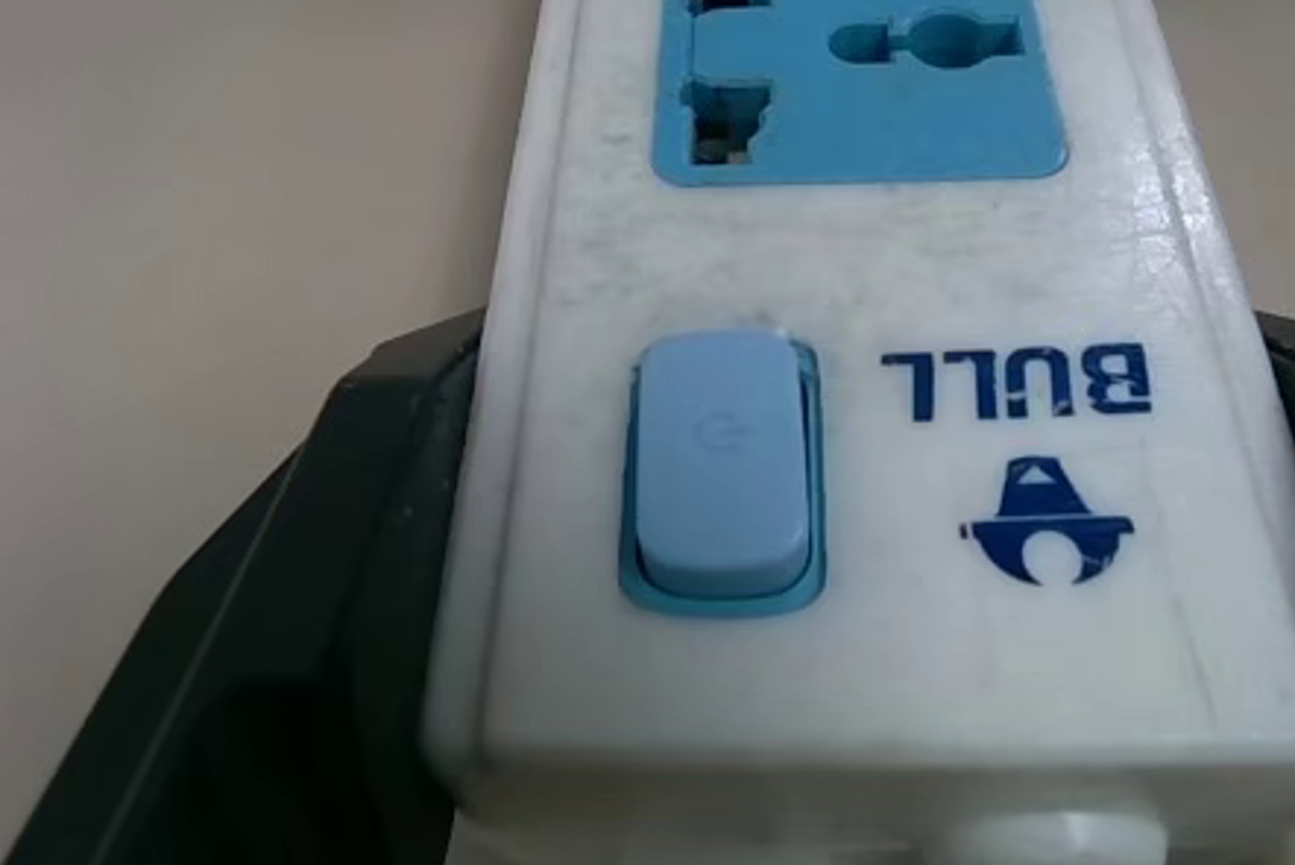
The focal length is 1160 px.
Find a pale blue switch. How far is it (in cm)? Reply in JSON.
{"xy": [719, 461], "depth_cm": 7.1}
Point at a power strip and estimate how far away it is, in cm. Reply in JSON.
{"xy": [889, 543], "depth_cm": 7.1}
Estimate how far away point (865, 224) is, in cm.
8.5
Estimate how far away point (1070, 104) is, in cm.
9.2
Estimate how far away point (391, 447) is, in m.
0.071
